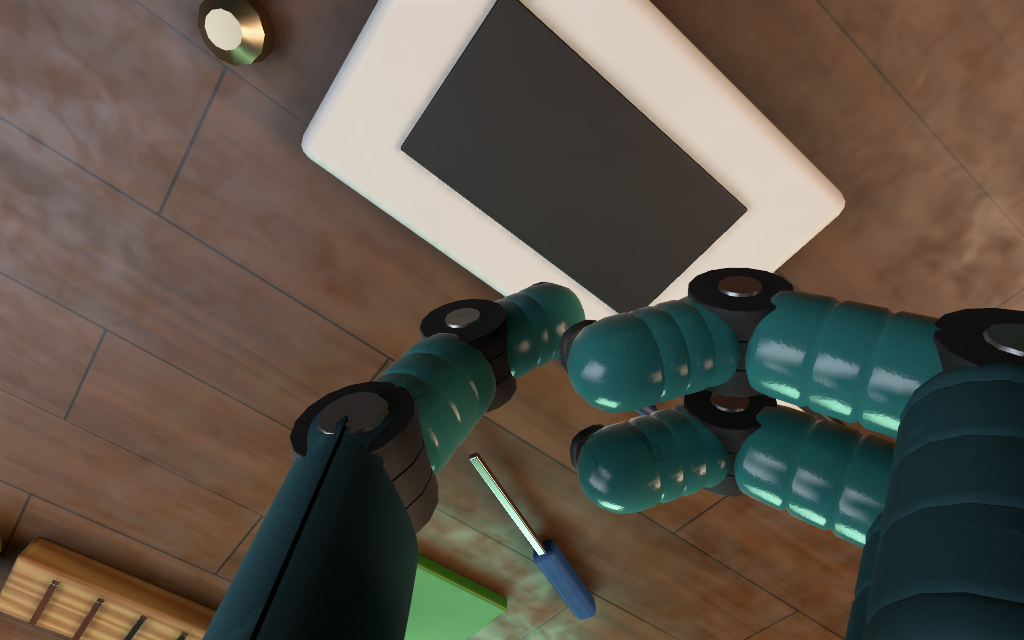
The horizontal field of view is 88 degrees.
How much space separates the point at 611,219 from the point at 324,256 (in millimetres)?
240

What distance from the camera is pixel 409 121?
0.363 metres

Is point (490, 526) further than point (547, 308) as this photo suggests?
Yes

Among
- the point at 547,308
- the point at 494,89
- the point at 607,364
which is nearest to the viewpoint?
the point at 607,364

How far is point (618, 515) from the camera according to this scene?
0.596m

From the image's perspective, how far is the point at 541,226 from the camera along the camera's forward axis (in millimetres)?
392

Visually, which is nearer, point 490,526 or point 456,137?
point 456,137

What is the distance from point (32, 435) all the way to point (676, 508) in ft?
2.270

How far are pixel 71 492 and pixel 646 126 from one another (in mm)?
716

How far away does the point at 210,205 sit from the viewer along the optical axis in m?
0.433

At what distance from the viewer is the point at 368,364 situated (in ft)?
1.658

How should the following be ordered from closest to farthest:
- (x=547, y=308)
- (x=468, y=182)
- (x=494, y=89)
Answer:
(x=547, y=308), (x=494, y=89), (x=468, y=182)

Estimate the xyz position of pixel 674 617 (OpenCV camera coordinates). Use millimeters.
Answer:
(208, 381, 685)

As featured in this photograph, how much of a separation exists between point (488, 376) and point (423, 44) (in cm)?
30.5

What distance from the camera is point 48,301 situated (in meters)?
0.483

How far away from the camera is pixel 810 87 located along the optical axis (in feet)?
1.235

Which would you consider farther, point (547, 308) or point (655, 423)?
point (547, 308)

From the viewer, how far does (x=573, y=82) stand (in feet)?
1.128

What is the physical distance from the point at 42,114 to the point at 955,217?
70.4 cm

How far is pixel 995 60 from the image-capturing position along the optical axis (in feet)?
1.196

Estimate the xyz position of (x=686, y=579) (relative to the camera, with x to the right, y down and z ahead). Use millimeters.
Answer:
(211, 314, 647)

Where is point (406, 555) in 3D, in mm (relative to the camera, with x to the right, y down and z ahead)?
(-14, 31, 70)

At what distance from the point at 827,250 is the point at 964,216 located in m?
0.101
